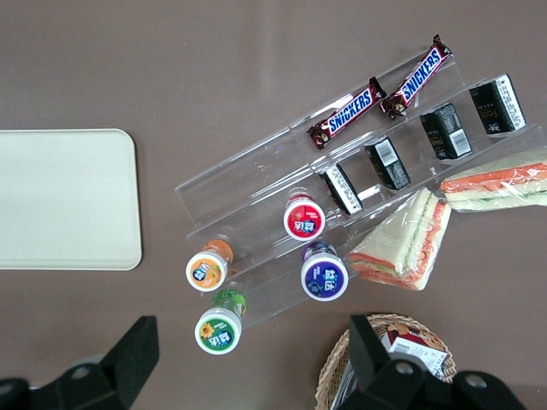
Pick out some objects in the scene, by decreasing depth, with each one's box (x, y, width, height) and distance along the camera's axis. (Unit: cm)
clear plastic tray: [225, 126, 322, 202], 62.2 cm
white tray: [0, 129, 142, 141], 61.9 cm
clear plastic tray: [187, 88, 307, 186], 61.2 cm
clear plastic tray: [175, 52, 290, 176], 60.3 cm
wicker basket: [315, 314, 141, 96], 59.9 cm
wrapped chocolate bar: [307, 77, 79, 72], 54.1 cm
wrapped chocolate bar: [380, 35, 72, 85], 53.3 cm
red and white box: [381, 323, 66, 58], 50.1 cm
black box: [365, 137, 45, 53], 45.0 cm
black box: [420, 103, 52, 57], 44.0 cm
wrapped chocolate bar: [469, 74, 57, 61], 44.0 cm
wrapped sandwich: [440, 148, 107, 63], 37.7 cm
wrapped sandwich: [348, 188, 102, 102], 36.7 cm

